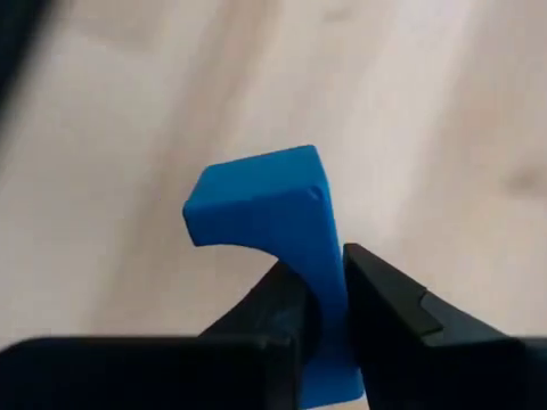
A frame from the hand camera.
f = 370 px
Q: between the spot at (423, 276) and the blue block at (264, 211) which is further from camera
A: The spot at (423, 276)
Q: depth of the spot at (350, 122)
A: ~17.7 cm
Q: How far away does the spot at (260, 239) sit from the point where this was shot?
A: ~7.7 cm
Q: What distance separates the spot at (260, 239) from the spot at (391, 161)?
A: ~11.9 cm
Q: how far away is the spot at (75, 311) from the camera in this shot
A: ~17.1 cm
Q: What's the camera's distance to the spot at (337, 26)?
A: ~17.8 cm
